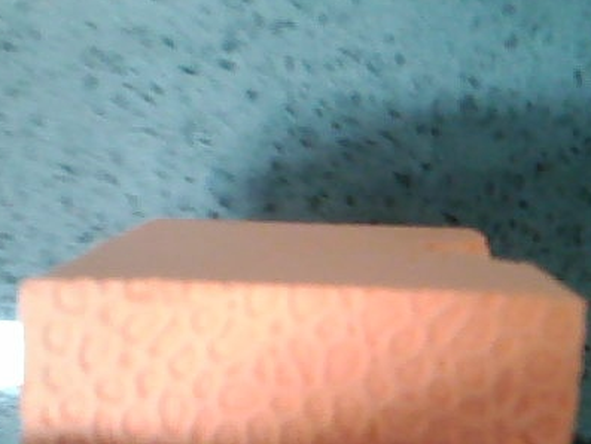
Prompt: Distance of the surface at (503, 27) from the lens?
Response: approx. 15.3cm

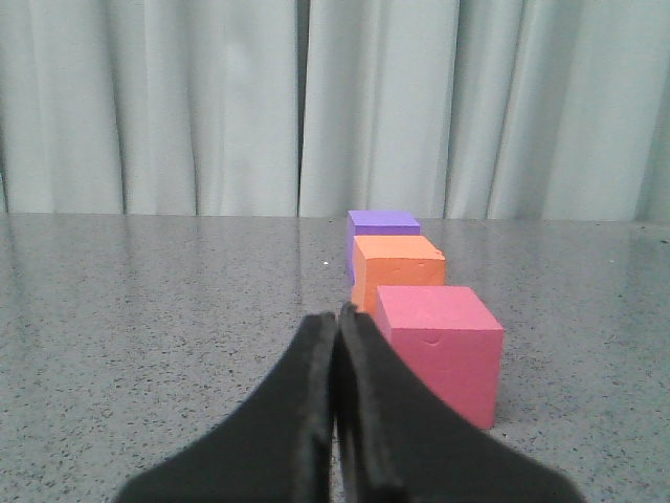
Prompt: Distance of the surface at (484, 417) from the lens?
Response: approx. 28.1cm

